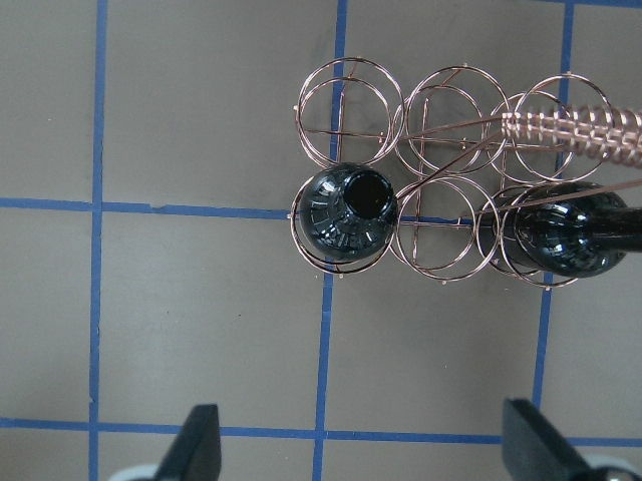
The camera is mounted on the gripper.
Q: What's the spatial distance between point <27, 441> and point <90, 120>?
a) 64 cm
b) 35 cm
c) 20 cm
A: b
Q: Please compute the straight-line distance between point <572, 402> and point <365, 27>.
a) 94 cm
b) 46 cm
c) 23 cm
A: b
Q: Say the depth of point <27, 441>.
a) 14 cm
b) 94 cm
c) 26 cm
d) 50 cm
A: d
Q: How far from point <24, 52> is point <290, 434>?
a) 49 cm
b) 23 cm
A: a
Q: Quick one: depth of point <365, 27>?
a) 9 cm
b) 15 cm
c) 47 cm
d) 27 cm
A: c
Q: What depth does the camera see point <290, 434> at?
a) 51 cm
b) 78 cm
A: a
Q: Estimate how far from the lens point <572, 402> is.
a) 51 cm
b) 35 cm
A: a
Q: depth of point <544, 53>
a) 231 cm
b) 505 cm
c) 106 cm
d) 48 cm
A: d
